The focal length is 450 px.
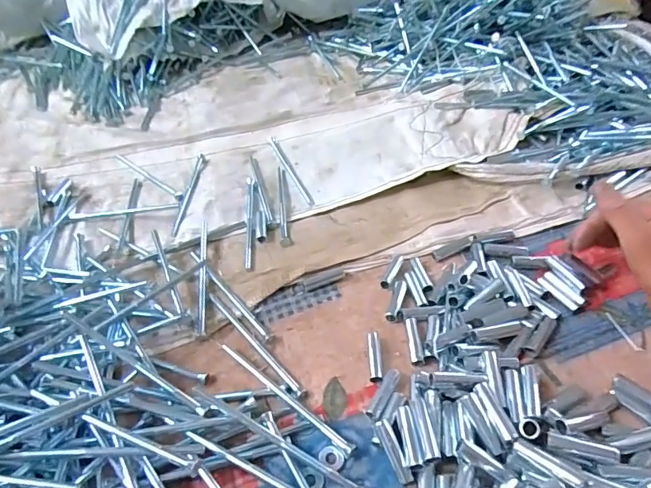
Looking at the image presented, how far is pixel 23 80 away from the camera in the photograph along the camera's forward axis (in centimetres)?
80.3

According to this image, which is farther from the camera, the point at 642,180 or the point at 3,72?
the point at 3,72

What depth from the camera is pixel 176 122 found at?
684 millimetres

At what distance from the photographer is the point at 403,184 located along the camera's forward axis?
55.3 cm

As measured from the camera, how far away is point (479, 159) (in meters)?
0.58

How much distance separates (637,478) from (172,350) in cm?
36.5

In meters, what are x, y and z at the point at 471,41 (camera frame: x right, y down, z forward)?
(0.231, -0.321, 0.718)

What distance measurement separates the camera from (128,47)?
76.7 cm

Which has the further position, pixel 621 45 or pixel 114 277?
pixel 621 45

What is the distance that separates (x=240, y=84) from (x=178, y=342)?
0.50 meters

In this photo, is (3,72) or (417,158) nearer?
(417,158)

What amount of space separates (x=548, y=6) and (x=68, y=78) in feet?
2.59

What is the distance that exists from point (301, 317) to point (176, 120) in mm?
420

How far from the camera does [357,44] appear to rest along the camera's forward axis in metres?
0.80

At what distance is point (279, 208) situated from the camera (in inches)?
21.08

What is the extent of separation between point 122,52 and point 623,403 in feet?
2.74

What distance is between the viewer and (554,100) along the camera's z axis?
0.61 metres

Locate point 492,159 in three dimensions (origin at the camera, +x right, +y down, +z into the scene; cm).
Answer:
(21.0, -10.7, 57.0)

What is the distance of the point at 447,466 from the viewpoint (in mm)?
323

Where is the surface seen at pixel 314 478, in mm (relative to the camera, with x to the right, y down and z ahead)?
(-8, 167, 323)

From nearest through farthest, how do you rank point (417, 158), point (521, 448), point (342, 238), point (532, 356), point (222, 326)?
point (521, 448) < point (532, 356) < point (222, 326) < point (342, 238) < point (417, 158)

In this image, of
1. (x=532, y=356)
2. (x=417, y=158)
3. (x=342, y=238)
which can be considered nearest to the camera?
(x=532, y=356)

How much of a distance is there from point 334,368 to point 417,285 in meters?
0.12
